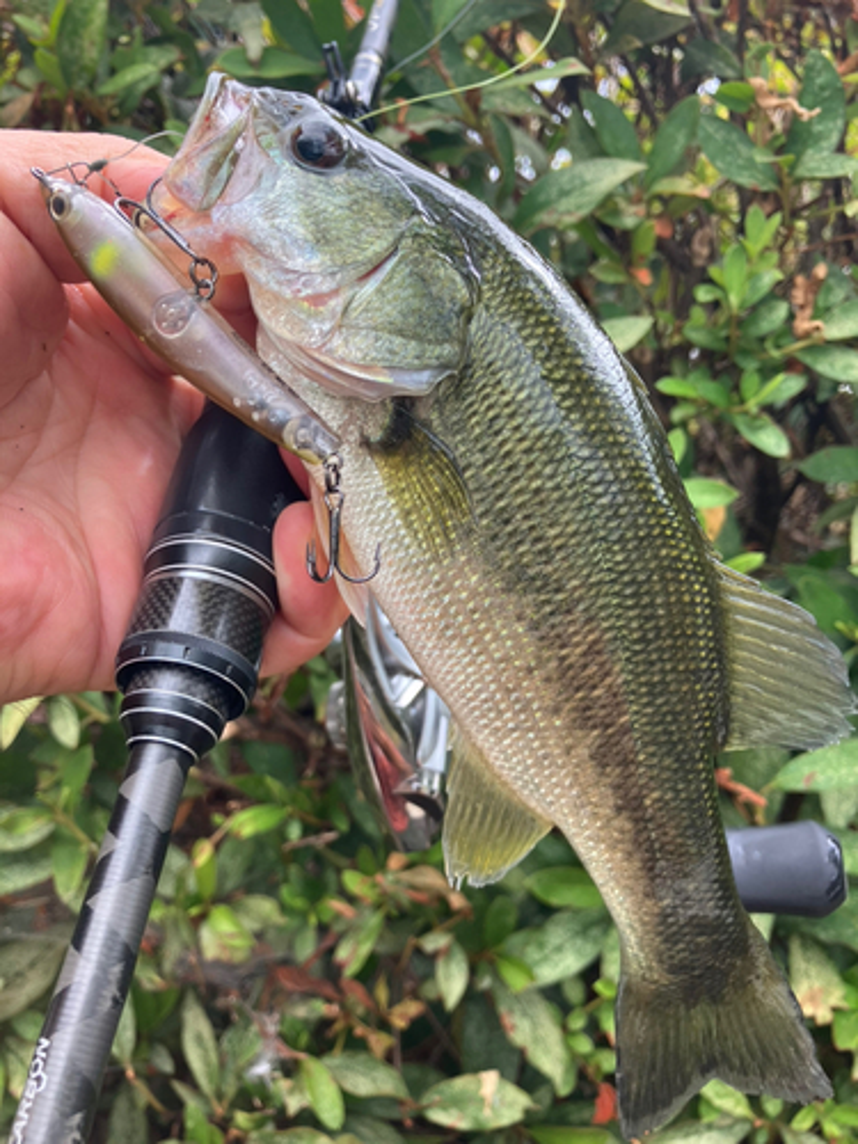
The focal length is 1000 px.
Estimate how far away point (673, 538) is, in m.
0.271
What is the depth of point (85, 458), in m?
0.318
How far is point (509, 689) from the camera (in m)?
0.273
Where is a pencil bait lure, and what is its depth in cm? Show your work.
Pixel: (179, 319)
Endpoints: (33, 170), (323, 461)
Size in pixels = sqrt((323 - 33)**2 + (461 - 170)**2) = 411 px
True size ~ 9.8 cm
Depth = focal length * true size / size in pixels = 1000 * 9.8 / 411 = 23.8 cm
